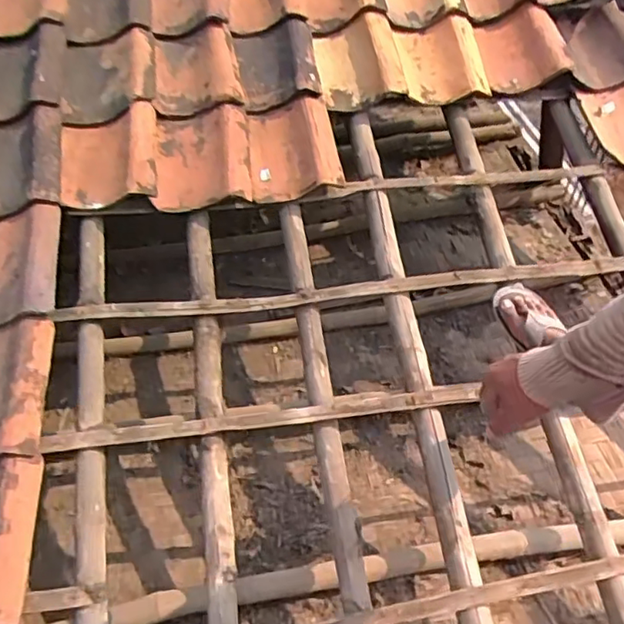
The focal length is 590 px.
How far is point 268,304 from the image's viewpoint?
47.02 inches

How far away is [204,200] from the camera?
1.265 meters

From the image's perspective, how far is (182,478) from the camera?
150.6 centimetres

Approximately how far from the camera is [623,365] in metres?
0.536

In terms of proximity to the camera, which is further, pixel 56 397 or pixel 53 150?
pixel 56 397

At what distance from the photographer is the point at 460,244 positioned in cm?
203.0

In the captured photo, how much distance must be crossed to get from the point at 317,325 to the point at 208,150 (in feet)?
1.515

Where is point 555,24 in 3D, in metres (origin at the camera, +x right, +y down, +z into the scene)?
(0.591, -0.700, 1.447)

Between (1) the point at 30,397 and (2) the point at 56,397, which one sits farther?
(2) the point at 56,397

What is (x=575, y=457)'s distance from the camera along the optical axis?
41.85 inches

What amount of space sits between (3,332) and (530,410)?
3.050 feet

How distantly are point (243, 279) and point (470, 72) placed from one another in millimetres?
916

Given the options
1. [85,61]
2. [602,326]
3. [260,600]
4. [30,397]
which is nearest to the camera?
[602,326]

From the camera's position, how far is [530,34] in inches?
57.22

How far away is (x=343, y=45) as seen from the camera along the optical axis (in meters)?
1.437

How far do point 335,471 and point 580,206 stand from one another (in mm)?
1479

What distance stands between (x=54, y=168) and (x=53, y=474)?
749 millimetres

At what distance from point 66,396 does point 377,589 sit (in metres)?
0.958

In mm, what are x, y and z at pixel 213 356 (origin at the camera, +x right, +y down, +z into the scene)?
(-192, 87, 1162)

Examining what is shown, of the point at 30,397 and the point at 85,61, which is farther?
the point at 85,61

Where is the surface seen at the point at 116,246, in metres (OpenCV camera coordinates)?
(-0.626, -0.211, 1.906)

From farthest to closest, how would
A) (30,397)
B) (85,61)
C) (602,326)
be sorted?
(85,61), (30,397), (602,326)

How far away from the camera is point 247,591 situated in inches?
47.88
